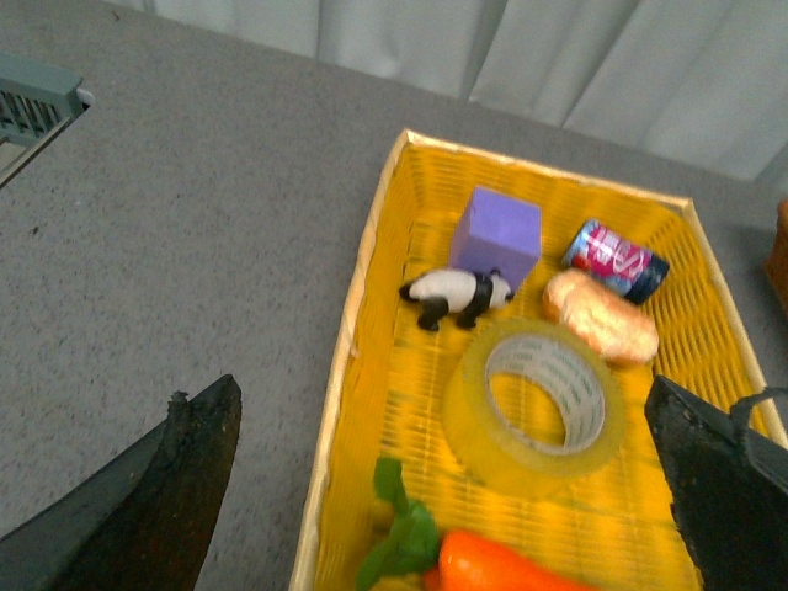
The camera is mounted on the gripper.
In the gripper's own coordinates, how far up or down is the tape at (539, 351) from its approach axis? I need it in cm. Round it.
14 centimeters down
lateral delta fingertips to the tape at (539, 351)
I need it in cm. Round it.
10 centimeters to the right
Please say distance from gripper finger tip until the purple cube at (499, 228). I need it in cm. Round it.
30 centimeters
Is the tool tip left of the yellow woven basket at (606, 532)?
yes
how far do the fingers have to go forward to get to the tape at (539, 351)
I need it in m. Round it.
0.21 meters
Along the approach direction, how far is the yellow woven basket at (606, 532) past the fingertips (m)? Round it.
0.12 meters
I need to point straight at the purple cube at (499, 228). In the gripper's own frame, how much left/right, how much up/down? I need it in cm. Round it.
7 centimeters to the right, 7 centimeters down
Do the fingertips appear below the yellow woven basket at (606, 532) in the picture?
no
